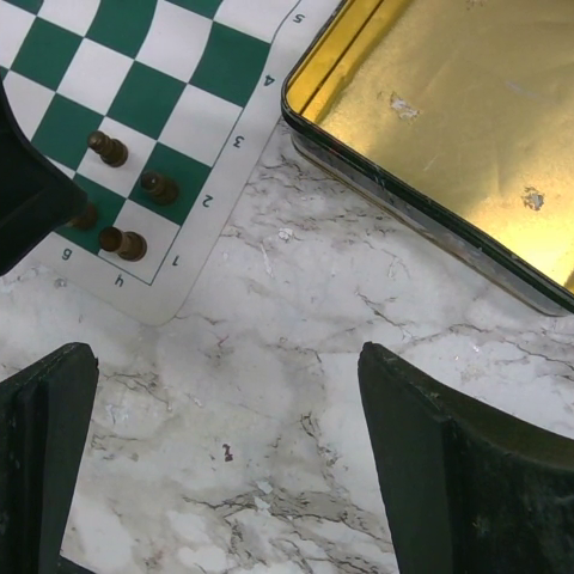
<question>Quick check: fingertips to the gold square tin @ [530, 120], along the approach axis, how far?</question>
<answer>5.8 inches</answer>
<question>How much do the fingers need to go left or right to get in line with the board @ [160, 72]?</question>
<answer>left: 1.6 inches</answer>
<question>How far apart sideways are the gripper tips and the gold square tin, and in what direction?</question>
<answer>right: 5.8 inches</answer>
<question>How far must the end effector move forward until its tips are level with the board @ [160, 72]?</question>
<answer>8.1 inches</answer>
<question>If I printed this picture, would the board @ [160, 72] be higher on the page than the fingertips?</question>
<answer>yes</answer>
